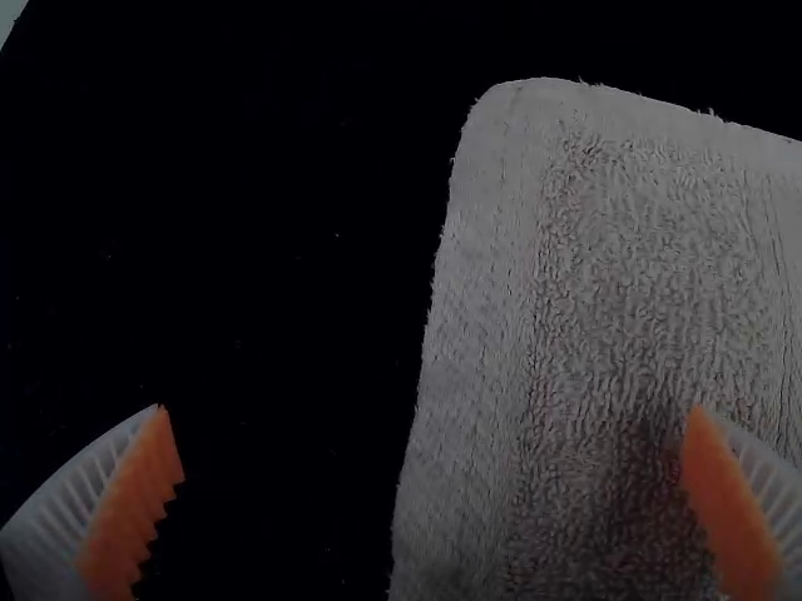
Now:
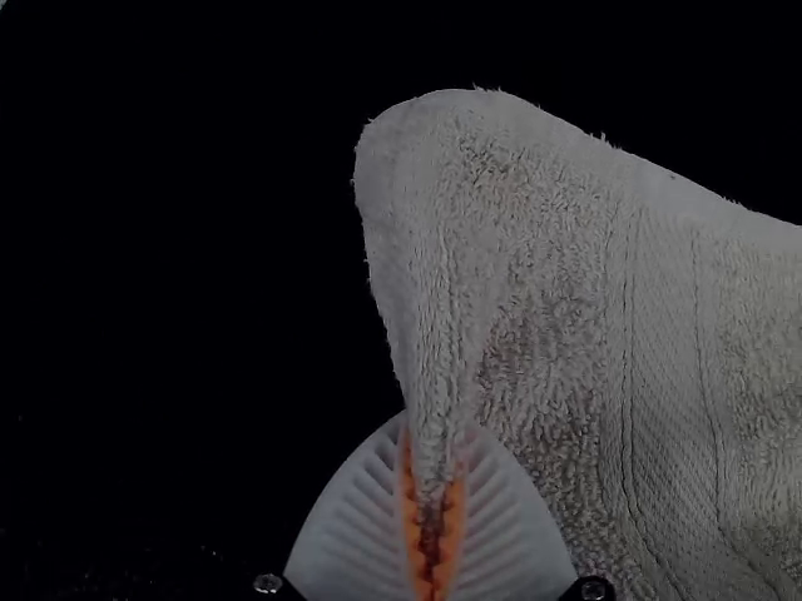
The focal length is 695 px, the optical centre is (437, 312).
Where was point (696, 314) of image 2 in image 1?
out of view
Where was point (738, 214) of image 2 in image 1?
out of view
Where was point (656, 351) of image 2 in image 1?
out of view
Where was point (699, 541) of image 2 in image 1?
out of view
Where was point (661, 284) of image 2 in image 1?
out of view
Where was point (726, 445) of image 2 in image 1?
out of view
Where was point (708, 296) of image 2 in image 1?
out of view
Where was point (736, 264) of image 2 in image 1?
out of view
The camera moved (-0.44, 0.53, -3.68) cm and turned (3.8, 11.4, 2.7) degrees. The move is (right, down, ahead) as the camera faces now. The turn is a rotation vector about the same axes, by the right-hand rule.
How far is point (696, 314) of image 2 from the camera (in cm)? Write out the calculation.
In image 1: out of view, so can't triangulate
Depth ≈ 15.6 cm
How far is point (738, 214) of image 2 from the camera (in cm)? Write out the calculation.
In image 1: out of view, so can't triangulate
Depth ≈ 16.7 cm
